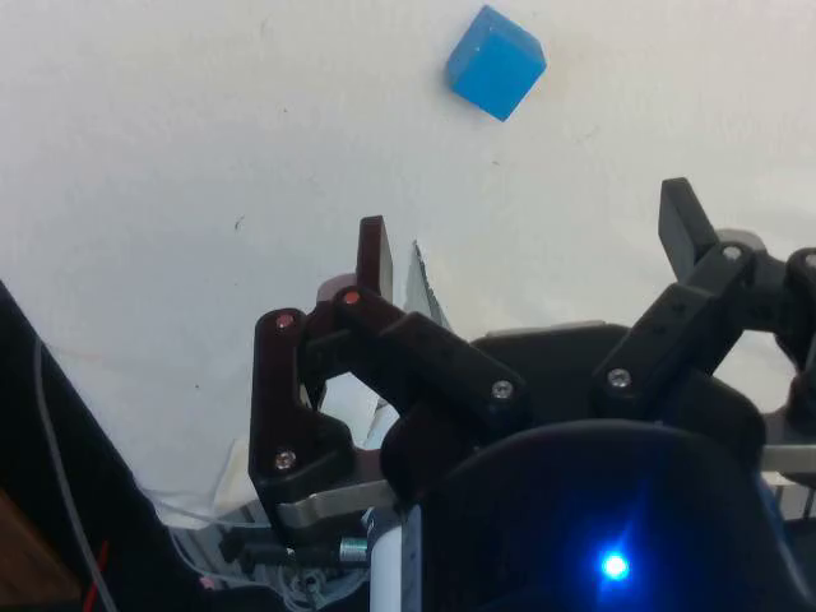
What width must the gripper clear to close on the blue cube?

6.1 centimeters

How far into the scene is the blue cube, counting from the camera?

53.3 centimeters

